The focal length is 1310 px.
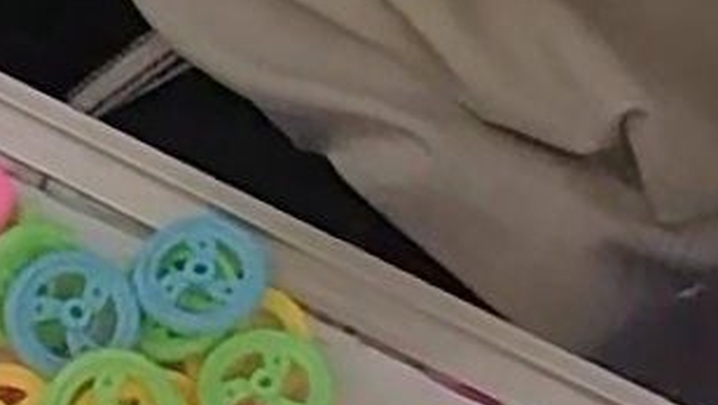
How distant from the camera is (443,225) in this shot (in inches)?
16.50

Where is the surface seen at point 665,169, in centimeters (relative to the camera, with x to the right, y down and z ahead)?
(9.4, -1.0, 41.9)

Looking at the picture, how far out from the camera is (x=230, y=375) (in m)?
0.288

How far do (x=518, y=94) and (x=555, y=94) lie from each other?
0.037ft

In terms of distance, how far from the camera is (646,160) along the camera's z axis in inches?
16.53

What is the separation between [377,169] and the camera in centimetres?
42.0

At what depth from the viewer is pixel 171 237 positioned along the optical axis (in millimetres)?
300

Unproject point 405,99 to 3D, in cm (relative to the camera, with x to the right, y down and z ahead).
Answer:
(1.4, -3.2, 41.7)

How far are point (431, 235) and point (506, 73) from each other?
0.055 meters

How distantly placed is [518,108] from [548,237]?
4.1cm

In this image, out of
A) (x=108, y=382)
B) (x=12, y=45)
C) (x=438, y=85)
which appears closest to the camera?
(x=108, y=382)

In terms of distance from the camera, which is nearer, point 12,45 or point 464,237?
point 464,237

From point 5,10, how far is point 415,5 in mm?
179

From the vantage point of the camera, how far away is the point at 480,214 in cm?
41.7

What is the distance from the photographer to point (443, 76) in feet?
1.372

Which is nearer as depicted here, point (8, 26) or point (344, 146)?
point (344, 146)

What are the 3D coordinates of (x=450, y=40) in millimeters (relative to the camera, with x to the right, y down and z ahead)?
(28, -50, 419)

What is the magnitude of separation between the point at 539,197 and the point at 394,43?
0.216ft

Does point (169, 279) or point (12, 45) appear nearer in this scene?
point (169, 279)

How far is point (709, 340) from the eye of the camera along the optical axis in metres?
0.580

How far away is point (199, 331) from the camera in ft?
0.965

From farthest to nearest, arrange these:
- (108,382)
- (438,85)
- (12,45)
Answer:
(12,45), (438,85), (108,382)

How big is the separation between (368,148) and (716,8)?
4.34 inches
